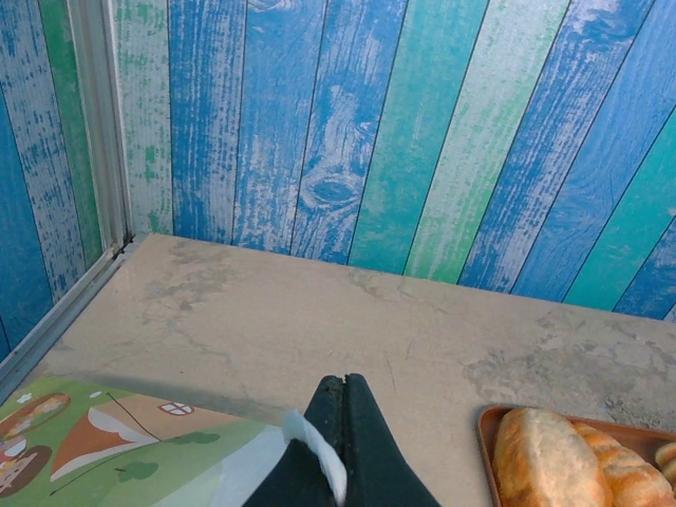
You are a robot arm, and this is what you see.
How far off is pixel <622, 265> from whoever took this picture, in centimetres? Format: JSON
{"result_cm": 66.9}
How far off is pixel <364, 243> from whoever took this picture, in centimetres? Format: JSON
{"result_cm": 66.3}
How far off is pixel <468, 315> from whoever took this picture, in centimetres? Format: JSON
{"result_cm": 61.0}
